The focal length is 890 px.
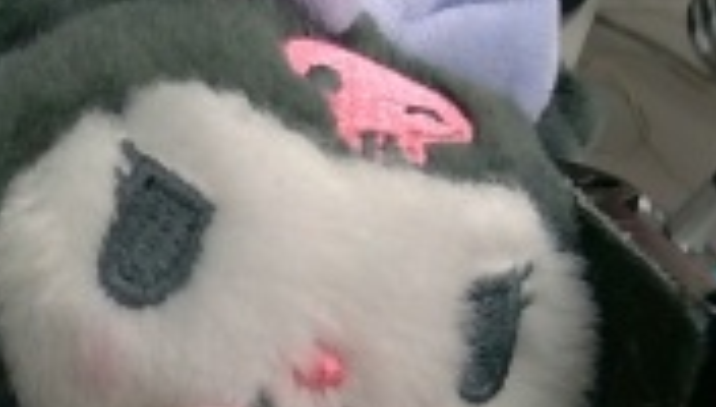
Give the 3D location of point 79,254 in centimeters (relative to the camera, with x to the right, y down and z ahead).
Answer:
(-2.4, 0.4, 7.4)

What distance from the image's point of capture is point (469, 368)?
0.082 meters

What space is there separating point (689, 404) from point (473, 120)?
0.034m

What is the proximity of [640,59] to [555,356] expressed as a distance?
1859mm

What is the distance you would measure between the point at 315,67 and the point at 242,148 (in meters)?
0.015

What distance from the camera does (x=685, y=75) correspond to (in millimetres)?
1864

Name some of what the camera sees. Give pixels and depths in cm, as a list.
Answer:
- plush toy (262, 274): 7.4 cm

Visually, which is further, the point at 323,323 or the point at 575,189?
the point at 575,189

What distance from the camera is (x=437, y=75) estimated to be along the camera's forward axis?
0.100m

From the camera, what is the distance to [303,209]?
0.252 ft

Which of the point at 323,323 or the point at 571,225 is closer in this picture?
the point at 323,323

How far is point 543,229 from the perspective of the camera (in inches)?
3.64

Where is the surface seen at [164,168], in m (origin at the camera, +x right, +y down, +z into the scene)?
(-0.017, -0.003, 0.077)

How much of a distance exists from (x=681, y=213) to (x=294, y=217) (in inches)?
43.63

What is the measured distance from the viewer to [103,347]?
0.235 feet

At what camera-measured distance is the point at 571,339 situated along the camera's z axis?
0.094 m

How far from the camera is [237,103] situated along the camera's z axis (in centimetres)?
8.1

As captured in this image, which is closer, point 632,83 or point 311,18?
point 311,18
